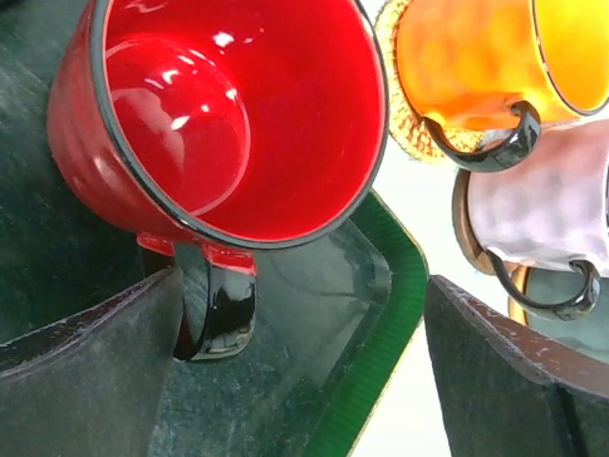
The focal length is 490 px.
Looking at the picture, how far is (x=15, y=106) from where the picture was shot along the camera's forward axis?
17.2 centimetres

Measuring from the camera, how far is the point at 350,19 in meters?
0.144

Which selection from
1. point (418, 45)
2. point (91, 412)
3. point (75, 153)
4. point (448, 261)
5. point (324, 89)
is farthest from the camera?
point (448, 261)

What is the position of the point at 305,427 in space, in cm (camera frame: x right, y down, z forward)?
(0.1, 9.8, 24.2)

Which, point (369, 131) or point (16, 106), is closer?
point (369, 131)

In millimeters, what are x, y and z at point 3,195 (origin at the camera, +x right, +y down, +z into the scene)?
(-103, -11, 171)

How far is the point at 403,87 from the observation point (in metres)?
0.272

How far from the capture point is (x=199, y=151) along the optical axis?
18.3 centimetres

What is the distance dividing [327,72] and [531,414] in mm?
120

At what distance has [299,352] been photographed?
0.240m

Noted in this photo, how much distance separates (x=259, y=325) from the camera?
0.227m

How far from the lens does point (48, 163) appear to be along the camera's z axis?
0.585 feet

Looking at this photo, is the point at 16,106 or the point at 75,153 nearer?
the point at 75,153

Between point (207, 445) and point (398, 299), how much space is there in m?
0.122

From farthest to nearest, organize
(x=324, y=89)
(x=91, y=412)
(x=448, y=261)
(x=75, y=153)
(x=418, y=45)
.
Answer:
(x=448, y=261) → (x=418, y=45) → (x=324, y=89) → (x=75, y=153) → (x=91, y=412)

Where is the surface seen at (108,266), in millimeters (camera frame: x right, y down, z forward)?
(-75, 15, 190)

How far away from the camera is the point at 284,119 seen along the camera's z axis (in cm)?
17.6

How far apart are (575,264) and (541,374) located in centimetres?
21.1

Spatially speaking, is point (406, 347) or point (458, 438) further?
point (406, 347)

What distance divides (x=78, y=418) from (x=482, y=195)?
255mm

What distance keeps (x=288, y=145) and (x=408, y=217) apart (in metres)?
0.133

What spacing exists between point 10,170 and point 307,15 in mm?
114

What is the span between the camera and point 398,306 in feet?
0.879
